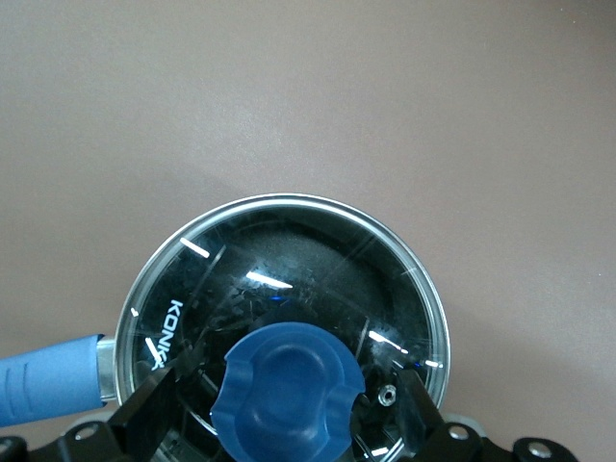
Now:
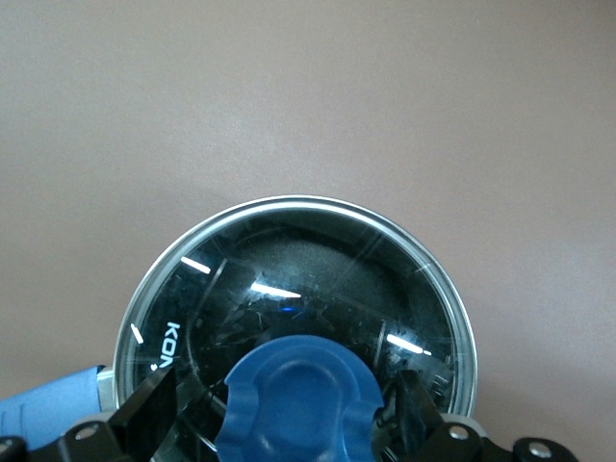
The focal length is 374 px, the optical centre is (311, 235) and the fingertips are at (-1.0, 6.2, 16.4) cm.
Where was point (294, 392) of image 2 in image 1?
[284, 373]
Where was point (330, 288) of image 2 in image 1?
[320, 282]
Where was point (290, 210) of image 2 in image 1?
[294, 206]
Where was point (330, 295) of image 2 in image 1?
[321, 288]
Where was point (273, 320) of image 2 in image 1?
[270, 307]
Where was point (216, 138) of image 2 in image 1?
[225, 128]
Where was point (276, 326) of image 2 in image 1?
[272, 313]
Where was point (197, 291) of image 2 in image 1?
[201, 273]
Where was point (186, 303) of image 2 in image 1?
[190, 284]
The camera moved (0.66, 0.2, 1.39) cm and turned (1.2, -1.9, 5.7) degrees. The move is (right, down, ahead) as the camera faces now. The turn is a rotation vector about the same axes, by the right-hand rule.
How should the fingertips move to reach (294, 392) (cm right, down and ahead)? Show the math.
Same point in image 1: (284, 373)
Lens distortion: small
Corrected for the turn = (284, 373) rotated by (-1.2, 1.9, -5.7) degrees = (311, 383)
Disparity in x = 311 − 294 = 17 px
Pixels from centre = 311 − 311 = 0 px
Depth = (focal length × move right − pixels from centre × move ahead) ÷ disparity = (374 × 0.66 − 0 × 1.39) ÷ 17 = (246.84 − 0) ÷ 17 = 246.84 ÷ 17 = 14.5 cm
Right of the camera = (x − centre x) × depth ÷ focal length = (294 − 311) × 14.5 ÷ 374 = -0.7 cm
Down from the camera = (y − centre y) × depth ÷ focal length = (392 − 235) × 14.5 ÷ 374 = 6.1 cm
Offset = (right, down, depth) − fingertips = (-0.7, 6.1, 14.5) − (-1.0, 6.2, 16.4) = (0.3, -0.1, -1.9) cm
Would the fingertips close on that exact spot? yes
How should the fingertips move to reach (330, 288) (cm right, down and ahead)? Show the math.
Same point in image 1: (320, 282)
Lens distortion: small
Corrected for the turn = (320, 282) rotated by (-1.2, 1.9, -5.7) degrees = (337, 288)
Disparity in x = 337 − 330 = 7 px, too small to triangulate
Estimated depth ≈ 19.5 cm
Right of the camera = (x − centre x) × depth ÷ focal length = (330 − 311) × 19.5 ÷ 374 = 1.0 cm
Down from the camera = (y − centre y) × depth ÷ focal length = (288 − 235) × 19.5 ÷ 374 = 2.8 cm
Offset = (right, down, depth) − fingertips = (1.0, 2.8, 19.5) − (-1.0, 6.2, 16.4) = (2.0, -3.4, 3.1) cm
Would the fingertips close on that exact spot? no
